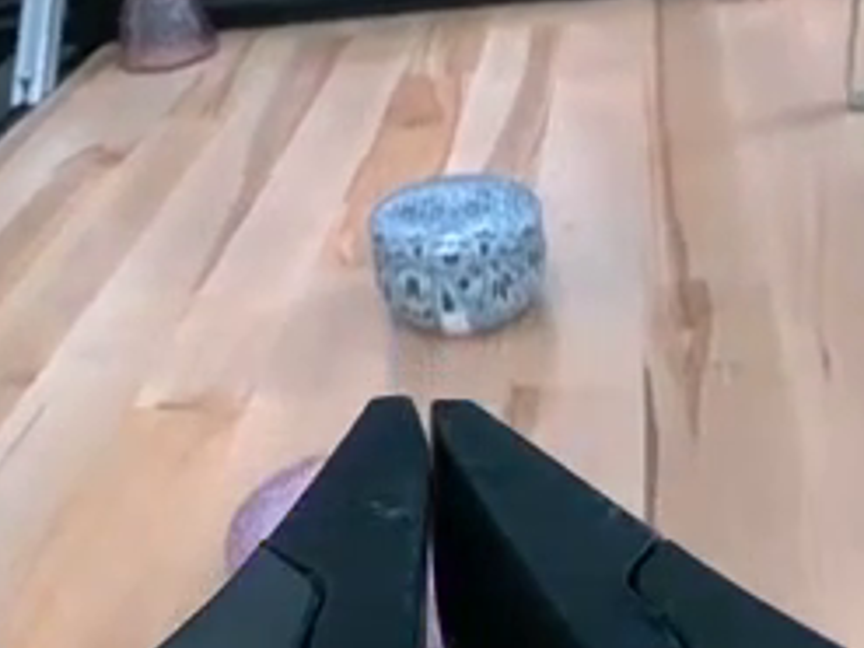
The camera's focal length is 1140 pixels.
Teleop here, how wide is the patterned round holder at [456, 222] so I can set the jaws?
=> ~5.8 cm.
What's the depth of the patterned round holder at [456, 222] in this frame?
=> ~39.1 cm.
